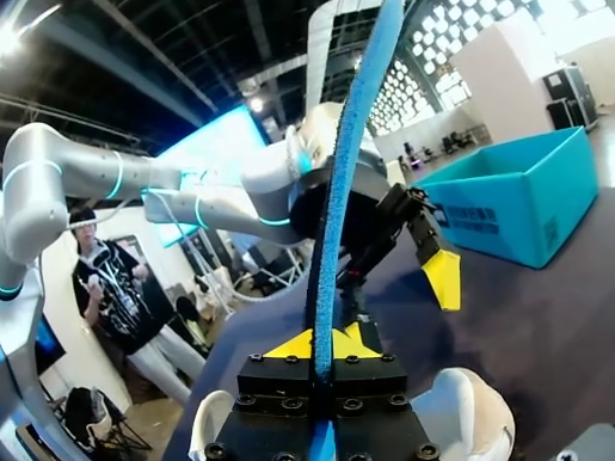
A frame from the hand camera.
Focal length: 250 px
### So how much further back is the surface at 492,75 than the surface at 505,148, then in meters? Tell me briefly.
Roughly 3.06 m farther from the camera.

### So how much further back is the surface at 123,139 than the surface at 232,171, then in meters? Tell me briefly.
Roughly 2.72 m farther from the camera.

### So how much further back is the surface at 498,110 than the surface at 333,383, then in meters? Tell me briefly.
Roughly 3.85 m farther from the camera.

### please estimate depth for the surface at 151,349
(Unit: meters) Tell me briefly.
It's about 1.21 m away.

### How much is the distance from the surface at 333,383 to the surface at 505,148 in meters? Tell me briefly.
Around 0.70 m, point to point.

